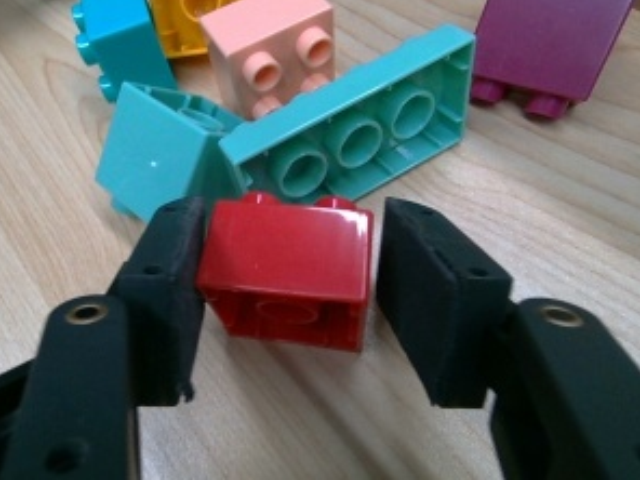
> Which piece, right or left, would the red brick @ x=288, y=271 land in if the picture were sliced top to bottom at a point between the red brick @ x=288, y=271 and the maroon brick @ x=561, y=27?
left
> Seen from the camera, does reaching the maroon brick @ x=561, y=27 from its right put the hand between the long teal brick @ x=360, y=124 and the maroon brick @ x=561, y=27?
no
